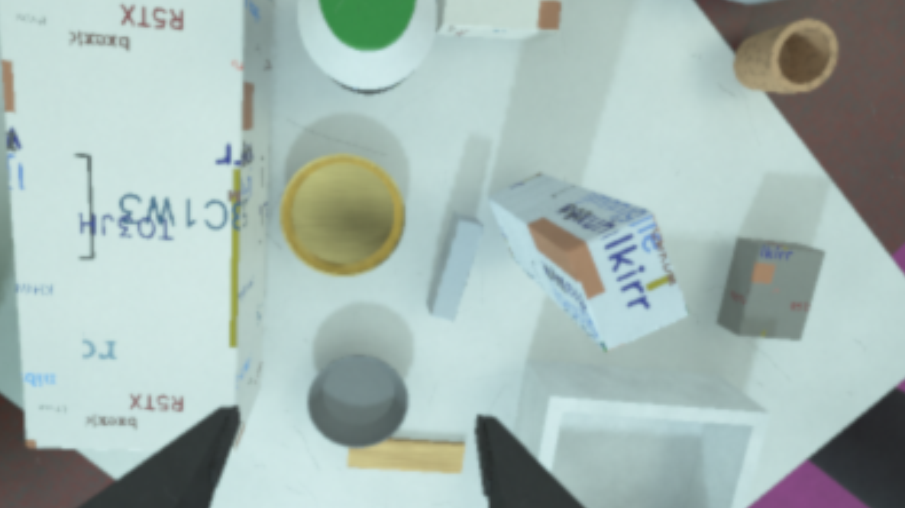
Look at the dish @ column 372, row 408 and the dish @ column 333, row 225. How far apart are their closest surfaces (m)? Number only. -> 0.04
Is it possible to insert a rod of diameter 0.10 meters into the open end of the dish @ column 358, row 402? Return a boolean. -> False
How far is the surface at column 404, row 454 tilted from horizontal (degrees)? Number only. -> 1
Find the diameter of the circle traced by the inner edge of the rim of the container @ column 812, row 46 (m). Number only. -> 0.03
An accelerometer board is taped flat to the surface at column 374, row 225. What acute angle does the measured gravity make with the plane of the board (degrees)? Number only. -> 90
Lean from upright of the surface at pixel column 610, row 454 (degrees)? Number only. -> 90
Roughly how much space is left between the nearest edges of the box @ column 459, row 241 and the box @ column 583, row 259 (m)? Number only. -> 0.01
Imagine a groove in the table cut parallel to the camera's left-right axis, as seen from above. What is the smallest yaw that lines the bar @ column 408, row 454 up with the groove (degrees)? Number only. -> 7
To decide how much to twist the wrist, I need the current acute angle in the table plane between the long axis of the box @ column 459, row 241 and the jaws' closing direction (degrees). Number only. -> 77
